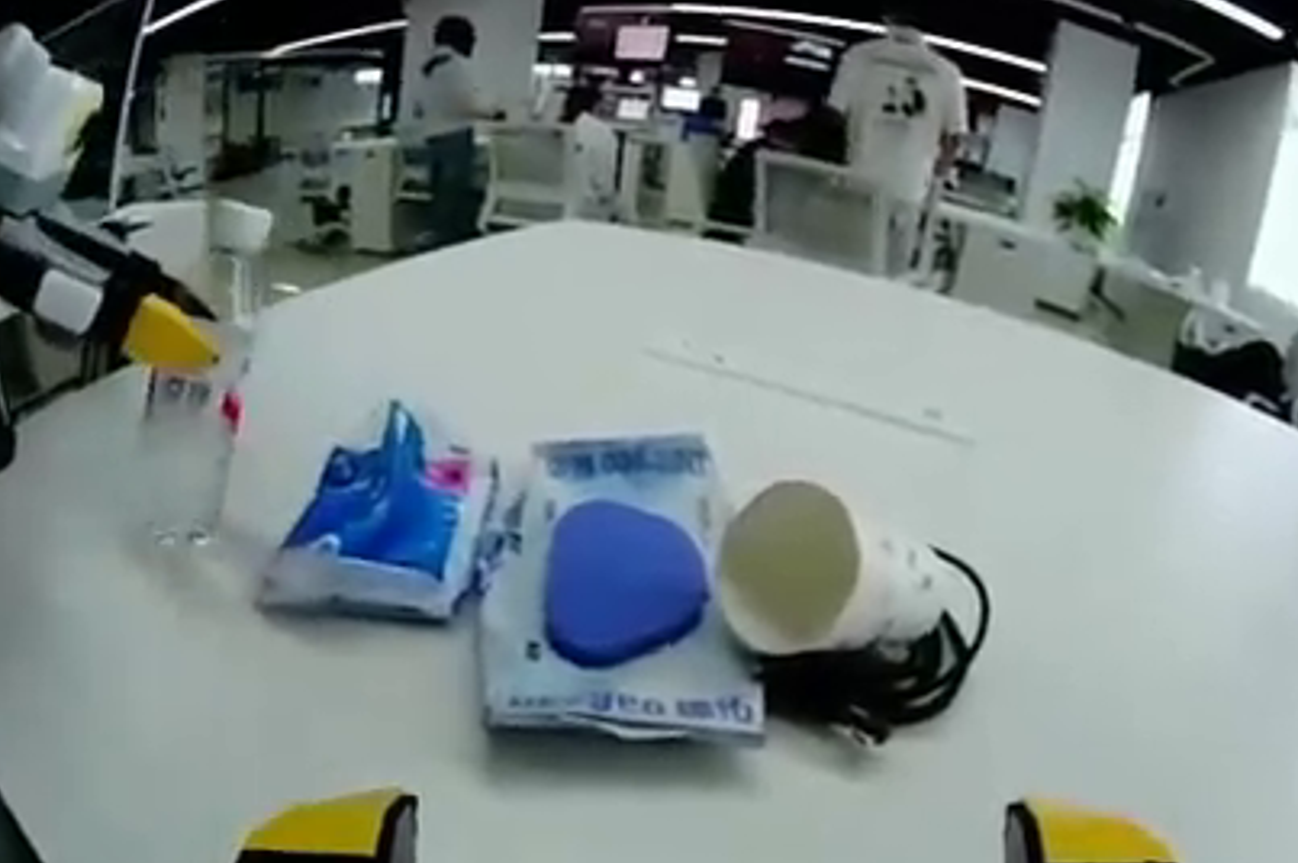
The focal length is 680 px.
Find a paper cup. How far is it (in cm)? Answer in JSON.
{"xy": [810, 578], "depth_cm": 25.1}
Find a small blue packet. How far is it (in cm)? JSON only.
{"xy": [388, 529], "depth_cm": 30.1}
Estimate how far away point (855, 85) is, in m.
2.263
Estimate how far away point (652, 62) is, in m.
3.043
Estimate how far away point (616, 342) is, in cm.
61.7
